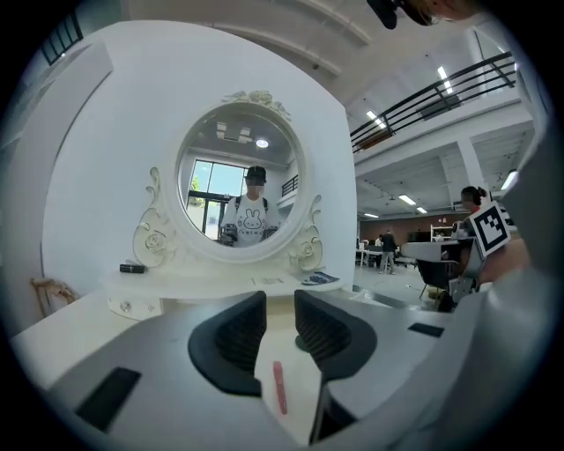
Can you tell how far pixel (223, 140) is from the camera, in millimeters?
~445 millimeters

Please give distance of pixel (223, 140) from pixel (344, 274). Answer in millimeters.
~840 millimeters

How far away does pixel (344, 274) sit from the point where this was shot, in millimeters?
~644 millimeters

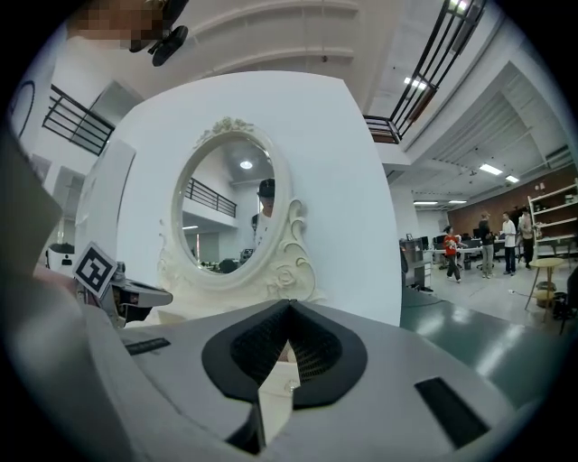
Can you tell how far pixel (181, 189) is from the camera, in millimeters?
~503 millimeters

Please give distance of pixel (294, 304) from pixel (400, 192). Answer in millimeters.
~4374 millimeters

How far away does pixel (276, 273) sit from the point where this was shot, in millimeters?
~380 millimeters

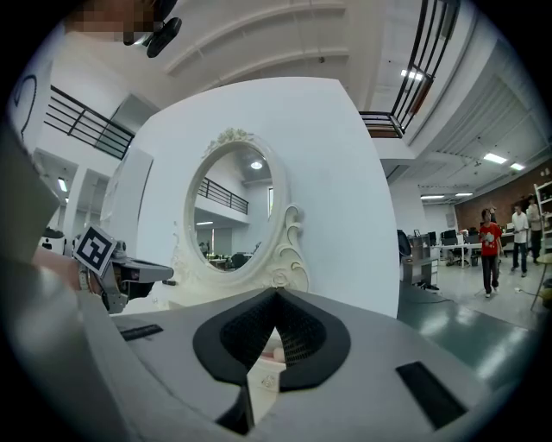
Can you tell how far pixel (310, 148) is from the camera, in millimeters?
~487 millimeters

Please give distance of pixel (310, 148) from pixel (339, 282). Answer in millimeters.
~511 millimeters

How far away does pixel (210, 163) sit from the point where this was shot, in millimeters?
~609 millimeters

